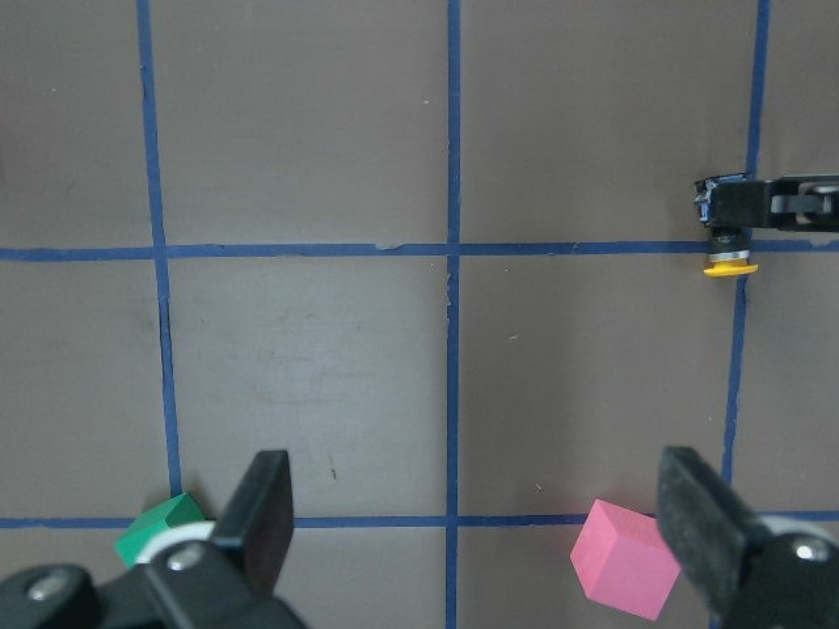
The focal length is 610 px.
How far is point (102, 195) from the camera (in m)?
0.49
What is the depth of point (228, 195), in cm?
49.0
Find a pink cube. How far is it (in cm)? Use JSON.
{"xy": [627, 569], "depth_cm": 47.2}
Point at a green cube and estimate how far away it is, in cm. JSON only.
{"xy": [176, 511], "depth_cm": 50.0}
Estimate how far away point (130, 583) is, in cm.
9.9
